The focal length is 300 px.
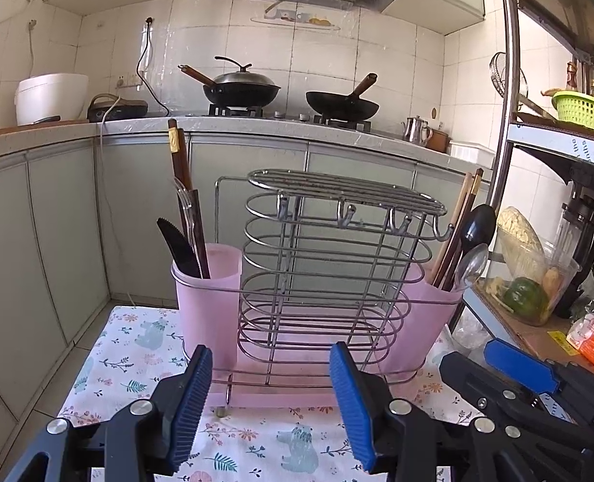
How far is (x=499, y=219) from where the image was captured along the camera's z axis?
21.63 inches

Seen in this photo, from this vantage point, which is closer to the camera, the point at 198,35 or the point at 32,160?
the point at 32,160

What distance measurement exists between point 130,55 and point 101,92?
10.21 inches

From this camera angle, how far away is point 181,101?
1.342 meters

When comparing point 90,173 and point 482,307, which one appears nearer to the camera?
point 482,307

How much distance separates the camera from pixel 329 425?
0.274 metres

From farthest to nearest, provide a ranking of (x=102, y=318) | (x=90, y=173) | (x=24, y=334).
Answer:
(x=102, y=318) > (x=90, y=173) > (x=24, y=334)

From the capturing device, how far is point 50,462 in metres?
0.037

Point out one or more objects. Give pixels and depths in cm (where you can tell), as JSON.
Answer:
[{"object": "floral cloth", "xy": [270, 478], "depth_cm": 20.6}, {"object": "wire utensil rack", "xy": [328, 265]}, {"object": "black knife", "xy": [178, 246], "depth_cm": 21.8}]

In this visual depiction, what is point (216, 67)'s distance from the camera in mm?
1298

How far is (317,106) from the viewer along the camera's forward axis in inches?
45.29

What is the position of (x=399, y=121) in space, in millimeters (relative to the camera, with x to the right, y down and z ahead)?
(560, -651, 1458)

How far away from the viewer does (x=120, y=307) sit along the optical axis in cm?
39.9

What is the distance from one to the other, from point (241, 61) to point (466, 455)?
5.275 feet

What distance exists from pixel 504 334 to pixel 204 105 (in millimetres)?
1526

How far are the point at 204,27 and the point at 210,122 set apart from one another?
820mm

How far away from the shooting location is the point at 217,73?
131.0cm

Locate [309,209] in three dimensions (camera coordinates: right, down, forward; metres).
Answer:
(0.043, -0.108, 1.033)
